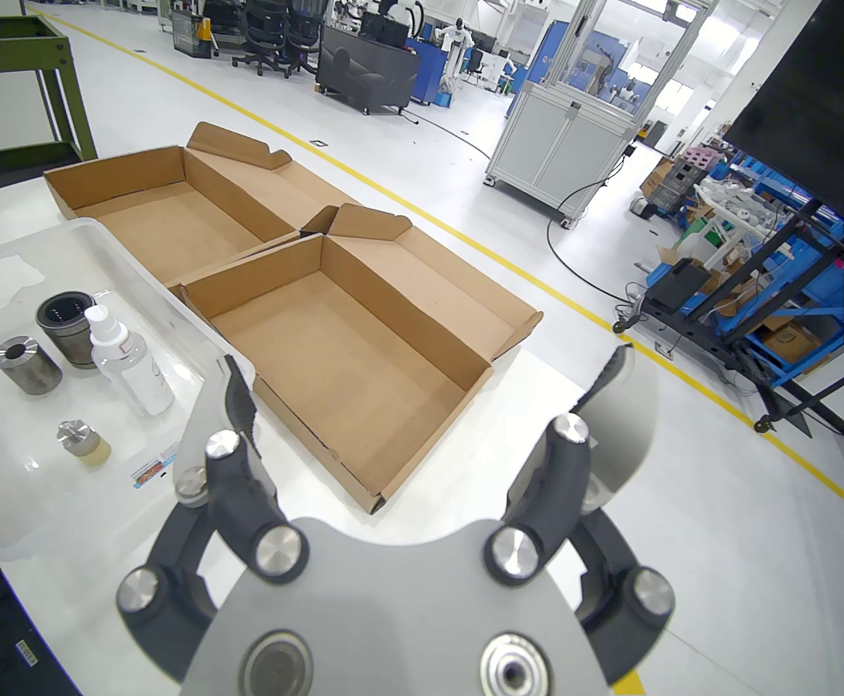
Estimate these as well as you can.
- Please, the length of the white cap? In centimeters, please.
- close to 4.4 cm
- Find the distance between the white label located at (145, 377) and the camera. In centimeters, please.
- Looks like 27.8 cm.
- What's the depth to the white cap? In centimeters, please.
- Approximately 24.1 cm.
